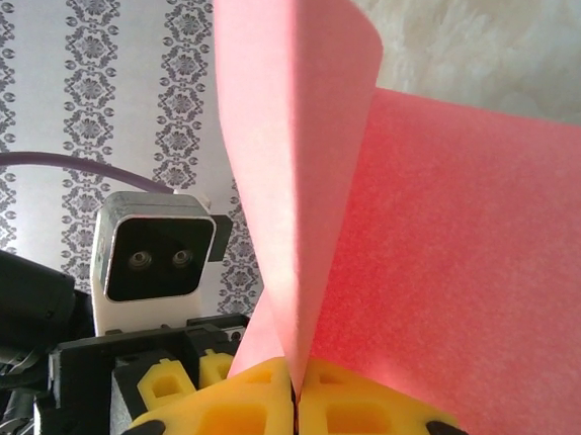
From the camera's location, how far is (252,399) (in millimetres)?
70

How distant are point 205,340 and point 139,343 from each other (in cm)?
2.8

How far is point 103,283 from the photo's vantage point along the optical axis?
166 millimetres

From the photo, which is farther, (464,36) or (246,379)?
(464,36)

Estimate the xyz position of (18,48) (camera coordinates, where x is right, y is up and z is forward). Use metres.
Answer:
(-0.389, 0.242, 0.575)

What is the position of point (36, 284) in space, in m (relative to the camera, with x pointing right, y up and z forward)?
(-0.138, -0.037, 0.215)

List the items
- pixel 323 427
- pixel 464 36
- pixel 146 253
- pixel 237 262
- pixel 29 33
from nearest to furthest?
pixel 323 427
pixel 146 253
pixel 464 36
pixel 29 33
pixel 237 262

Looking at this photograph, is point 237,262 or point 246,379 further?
point 237,262

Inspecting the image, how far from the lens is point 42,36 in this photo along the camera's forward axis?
579 millimetres

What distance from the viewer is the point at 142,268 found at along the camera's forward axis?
0.557 feet

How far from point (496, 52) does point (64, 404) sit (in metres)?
0.310

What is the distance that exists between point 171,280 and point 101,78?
1.786 ft

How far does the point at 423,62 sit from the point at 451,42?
0.036m

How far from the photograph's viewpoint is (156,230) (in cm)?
16.4

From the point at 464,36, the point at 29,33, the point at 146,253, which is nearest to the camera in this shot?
the point at 146,253

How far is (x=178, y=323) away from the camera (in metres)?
0.198

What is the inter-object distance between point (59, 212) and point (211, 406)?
67.7cm

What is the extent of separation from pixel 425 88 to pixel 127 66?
475 millimetres

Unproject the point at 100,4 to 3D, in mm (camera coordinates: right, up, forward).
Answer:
(-277, 311, 587)

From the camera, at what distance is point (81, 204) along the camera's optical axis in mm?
647

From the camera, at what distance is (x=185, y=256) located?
0.587 ft

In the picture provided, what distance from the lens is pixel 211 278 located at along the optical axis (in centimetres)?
72.9

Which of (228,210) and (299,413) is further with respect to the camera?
(228,210)
